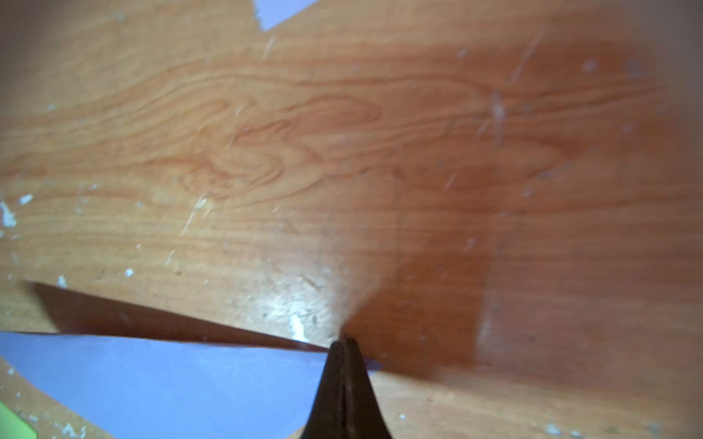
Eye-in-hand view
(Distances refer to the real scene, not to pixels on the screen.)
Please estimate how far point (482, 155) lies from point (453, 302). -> 4.6 cm
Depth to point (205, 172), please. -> 9.8 cm
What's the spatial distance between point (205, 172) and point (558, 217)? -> 12.2 cm
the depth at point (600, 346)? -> 7.6 cm
